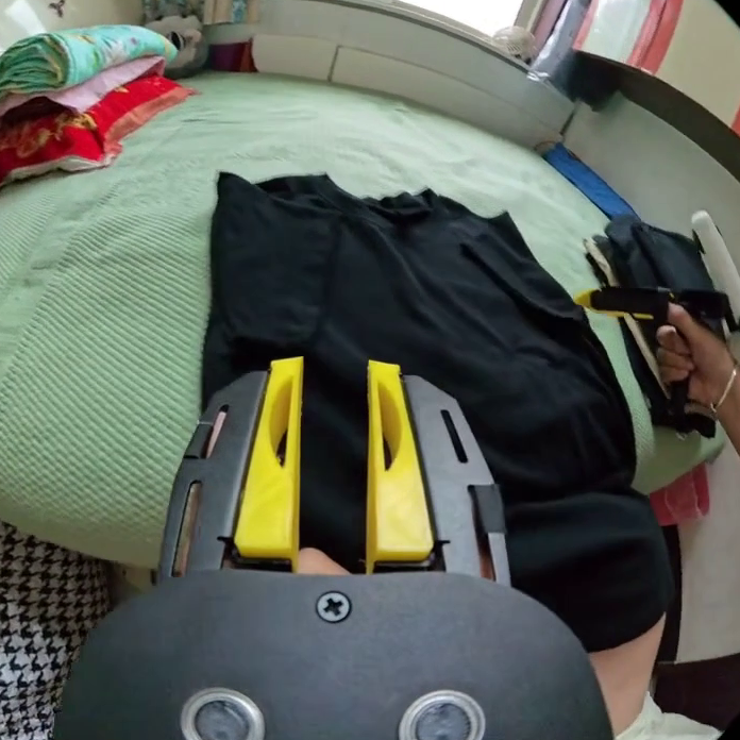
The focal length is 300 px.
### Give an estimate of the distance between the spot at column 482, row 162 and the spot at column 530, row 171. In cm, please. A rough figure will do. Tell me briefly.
roughly 33 cm

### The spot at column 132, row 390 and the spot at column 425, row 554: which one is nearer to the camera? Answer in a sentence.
I'd say the spot at column 425, row 554.

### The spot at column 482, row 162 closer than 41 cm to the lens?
No.

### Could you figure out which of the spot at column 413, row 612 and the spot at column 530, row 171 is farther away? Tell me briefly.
the spot at column 530, row 171

